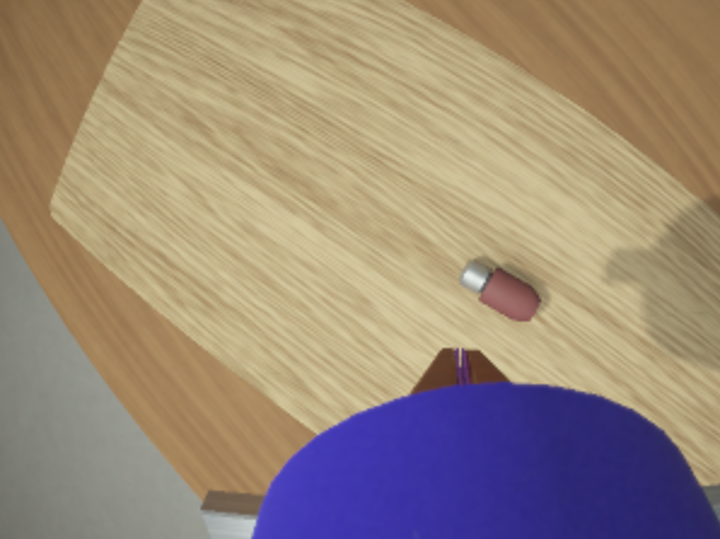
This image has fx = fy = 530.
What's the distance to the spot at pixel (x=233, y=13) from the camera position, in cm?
28.4 cm.
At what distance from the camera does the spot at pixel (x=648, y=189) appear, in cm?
23.4 cm.
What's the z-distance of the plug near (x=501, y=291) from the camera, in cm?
24.2 cm.
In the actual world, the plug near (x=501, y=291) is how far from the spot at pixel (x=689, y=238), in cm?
10.3 cm.
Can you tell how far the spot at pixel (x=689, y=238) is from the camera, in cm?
23.0 cm.
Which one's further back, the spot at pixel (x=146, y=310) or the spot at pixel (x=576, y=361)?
The spot at pixel (x=146, y=310).
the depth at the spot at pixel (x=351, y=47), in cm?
26.7 cm.
